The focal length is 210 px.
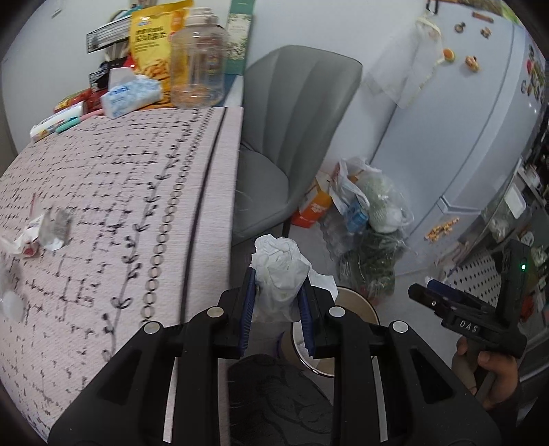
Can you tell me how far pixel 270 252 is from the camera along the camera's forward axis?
11.7 cm

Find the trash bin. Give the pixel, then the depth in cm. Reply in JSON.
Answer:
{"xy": [357, 305], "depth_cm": 52.0}

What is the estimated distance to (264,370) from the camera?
0.918 feet

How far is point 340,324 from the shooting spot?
0.223 feet

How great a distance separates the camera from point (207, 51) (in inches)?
11.61

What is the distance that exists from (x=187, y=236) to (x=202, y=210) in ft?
0.11

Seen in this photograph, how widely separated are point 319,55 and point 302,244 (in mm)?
894

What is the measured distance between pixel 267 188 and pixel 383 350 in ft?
2.13

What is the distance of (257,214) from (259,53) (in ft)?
2.12

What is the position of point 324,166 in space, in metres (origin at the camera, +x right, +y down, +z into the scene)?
(0.275, -0.291, 1.107)

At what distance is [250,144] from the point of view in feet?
2.67

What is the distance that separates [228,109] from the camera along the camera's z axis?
386 millimetres

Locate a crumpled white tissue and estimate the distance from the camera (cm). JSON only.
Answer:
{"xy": [280, 271], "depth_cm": 10.6}

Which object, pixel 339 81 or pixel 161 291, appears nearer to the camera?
pixel 161 291

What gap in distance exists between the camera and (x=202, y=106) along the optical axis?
37.8 cm

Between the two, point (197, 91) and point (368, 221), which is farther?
point (368, 221)

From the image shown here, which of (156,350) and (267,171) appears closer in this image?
(156,350)

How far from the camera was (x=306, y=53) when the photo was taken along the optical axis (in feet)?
1.84

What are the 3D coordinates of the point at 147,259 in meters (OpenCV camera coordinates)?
(-0.111, 0.034, 0.159)
